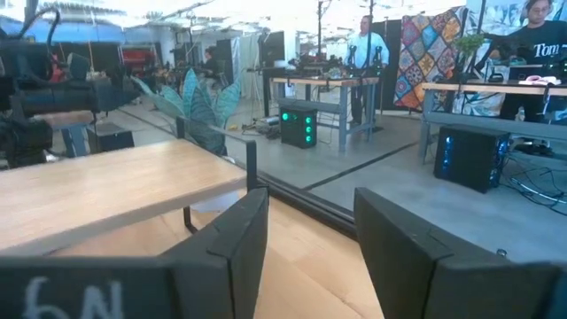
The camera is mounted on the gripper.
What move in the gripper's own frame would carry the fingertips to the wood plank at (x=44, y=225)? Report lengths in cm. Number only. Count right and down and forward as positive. -22.2, 8.7, 11.6
